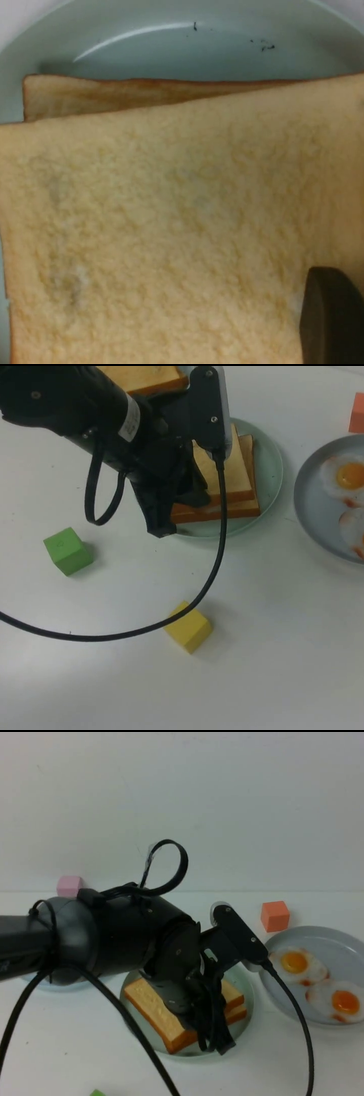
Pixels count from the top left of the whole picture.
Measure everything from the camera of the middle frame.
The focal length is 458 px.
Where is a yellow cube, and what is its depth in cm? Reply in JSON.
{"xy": [187, 629], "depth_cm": 45.3}
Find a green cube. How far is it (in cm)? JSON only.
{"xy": [66, 551], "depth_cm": 50.3}
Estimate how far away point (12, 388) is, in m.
0.288
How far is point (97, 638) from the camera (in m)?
0.490
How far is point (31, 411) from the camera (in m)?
0.303
